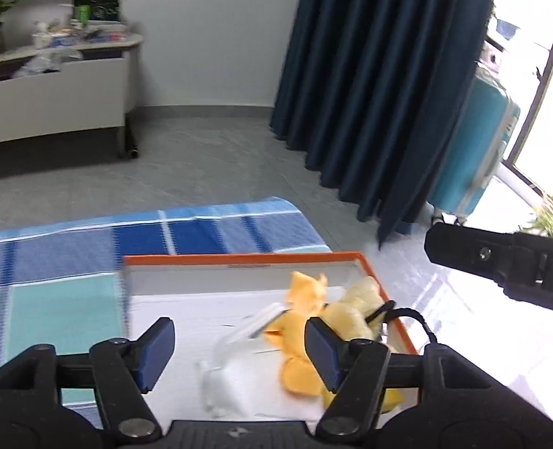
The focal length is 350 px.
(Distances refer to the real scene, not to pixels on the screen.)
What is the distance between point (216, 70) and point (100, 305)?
1.510 meters

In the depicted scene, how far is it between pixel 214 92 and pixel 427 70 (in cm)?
106.1

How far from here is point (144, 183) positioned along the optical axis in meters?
1.131

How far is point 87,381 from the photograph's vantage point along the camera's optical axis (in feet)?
0.266

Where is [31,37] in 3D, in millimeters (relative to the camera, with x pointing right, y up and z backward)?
(-946, 779, -974)

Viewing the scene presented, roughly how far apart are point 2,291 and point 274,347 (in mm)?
273

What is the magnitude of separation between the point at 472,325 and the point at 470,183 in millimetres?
561

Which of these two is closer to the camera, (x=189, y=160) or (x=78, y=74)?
(x=78, y=74)

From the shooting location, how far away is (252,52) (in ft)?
5.075

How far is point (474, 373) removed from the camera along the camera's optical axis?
0.078 m

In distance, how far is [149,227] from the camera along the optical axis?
0.382 metres

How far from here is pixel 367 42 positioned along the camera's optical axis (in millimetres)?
1052

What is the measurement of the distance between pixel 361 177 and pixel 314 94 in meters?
0.433

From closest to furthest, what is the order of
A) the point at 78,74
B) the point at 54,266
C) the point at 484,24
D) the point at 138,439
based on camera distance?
1. the point at 138,439
2. the point at 54,266
3. the point at 484,24
4. the point at 78,74

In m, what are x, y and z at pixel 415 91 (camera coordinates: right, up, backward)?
(0.437, 0.412, -0.957)

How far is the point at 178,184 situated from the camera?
117.3cm

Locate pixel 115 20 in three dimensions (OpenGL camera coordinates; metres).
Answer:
(-0.609, 0.826, -1.090)

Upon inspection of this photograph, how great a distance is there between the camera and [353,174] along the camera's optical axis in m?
1.239

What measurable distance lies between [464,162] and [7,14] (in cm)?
190.2

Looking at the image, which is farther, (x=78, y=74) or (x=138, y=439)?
(x=78, y=74)

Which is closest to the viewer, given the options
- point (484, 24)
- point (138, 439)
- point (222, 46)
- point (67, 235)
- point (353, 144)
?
point (138, 439)

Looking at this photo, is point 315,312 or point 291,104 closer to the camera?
point 315,312

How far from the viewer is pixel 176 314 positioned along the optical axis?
11.51 inches
